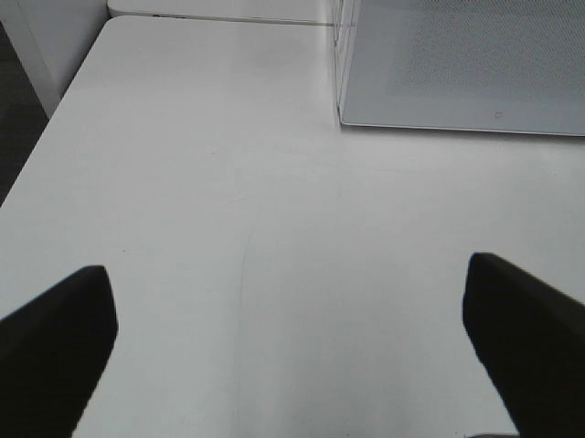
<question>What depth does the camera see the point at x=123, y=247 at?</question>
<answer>That's 436 millimetres.</answer>
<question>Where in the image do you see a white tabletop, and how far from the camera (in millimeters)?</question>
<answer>x=229, y=182, 494 millimetres</answer>
